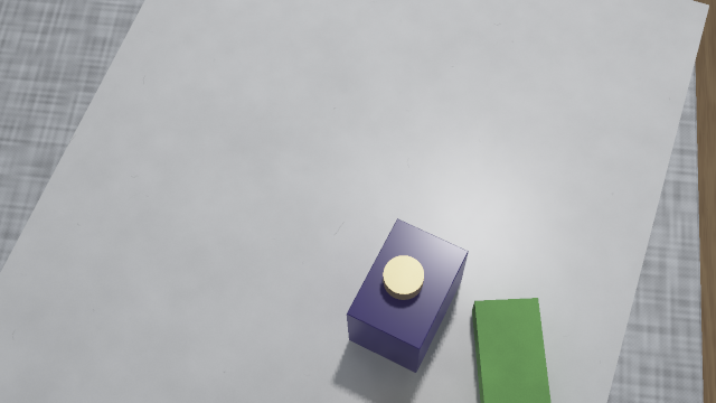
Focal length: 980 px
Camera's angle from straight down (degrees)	24
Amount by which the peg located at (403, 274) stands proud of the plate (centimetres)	1.1
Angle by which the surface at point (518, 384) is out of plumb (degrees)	90
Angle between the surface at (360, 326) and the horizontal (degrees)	89
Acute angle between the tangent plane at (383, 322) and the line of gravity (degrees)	89
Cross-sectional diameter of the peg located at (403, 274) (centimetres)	2.5
